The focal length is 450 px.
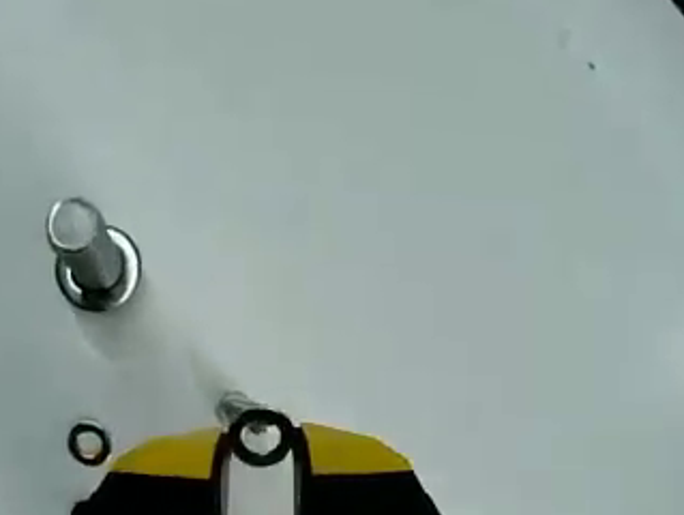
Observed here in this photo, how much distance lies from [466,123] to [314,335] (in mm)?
167

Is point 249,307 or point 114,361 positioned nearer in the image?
point 114,361

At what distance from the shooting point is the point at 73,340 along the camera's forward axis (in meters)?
0.17

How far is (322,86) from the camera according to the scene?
0.800ft

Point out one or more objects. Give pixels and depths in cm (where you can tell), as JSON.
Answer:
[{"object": "small dark washer", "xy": [260, 440]}, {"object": "thicker threaded stud", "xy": [84, 249], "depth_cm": 11.7}, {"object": "loose washer", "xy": [88, 445], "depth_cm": 15.5}, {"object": "white desk", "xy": [380, 101], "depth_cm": 25.5}]

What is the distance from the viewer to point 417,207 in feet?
0.79

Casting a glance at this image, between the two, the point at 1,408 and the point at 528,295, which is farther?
the point at 528,295

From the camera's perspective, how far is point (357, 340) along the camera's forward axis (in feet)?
0.69

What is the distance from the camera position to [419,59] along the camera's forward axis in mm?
278

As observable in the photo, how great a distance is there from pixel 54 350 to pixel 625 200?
39.8cm

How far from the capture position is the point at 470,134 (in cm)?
27.2

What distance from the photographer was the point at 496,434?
22.2 cm

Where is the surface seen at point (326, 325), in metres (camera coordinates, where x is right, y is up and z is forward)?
(-0.006, -0.031, 0.206)

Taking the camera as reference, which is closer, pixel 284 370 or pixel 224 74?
pixel 284 370

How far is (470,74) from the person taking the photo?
29.1 cm

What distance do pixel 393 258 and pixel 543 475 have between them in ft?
0.52

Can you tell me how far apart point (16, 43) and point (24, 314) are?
160mm

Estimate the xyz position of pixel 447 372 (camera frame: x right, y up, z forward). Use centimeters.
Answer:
(5.5, -5.7, 22.1)
